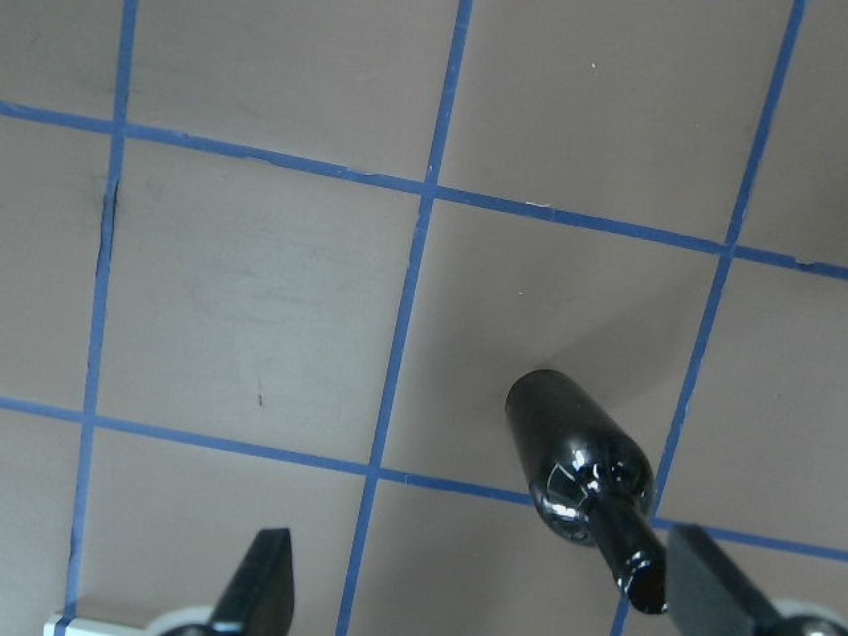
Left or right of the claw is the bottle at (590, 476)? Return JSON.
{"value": "right"}
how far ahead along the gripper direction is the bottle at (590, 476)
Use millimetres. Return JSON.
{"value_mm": 173}
